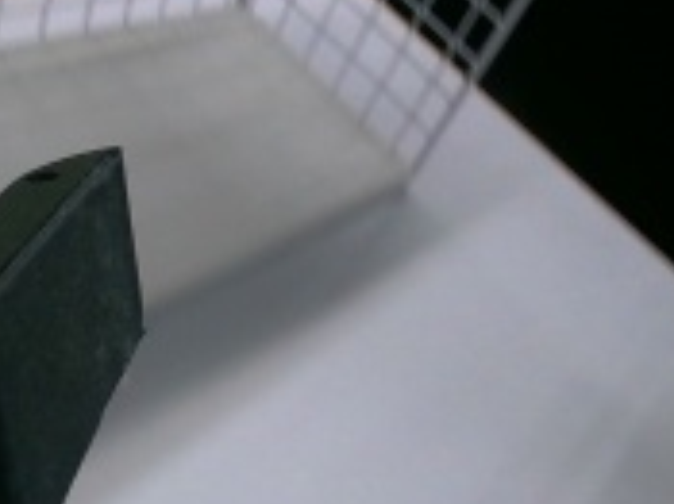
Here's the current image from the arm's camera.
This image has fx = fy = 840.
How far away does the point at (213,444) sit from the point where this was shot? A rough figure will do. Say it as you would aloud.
thirty-two centimetres
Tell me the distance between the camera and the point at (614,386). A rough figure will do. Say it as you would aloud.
forty-four centimetres
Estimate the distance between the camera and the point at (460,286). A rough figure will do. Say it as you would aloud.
forty-four centimetres
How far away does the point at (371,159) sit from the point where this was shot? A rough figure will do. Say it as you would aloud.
forty-seven centimetres
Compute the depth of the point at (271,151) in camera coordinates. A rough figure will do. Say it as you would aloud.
forty-three centimetres
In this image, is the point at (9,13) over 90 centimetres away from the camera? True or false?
false
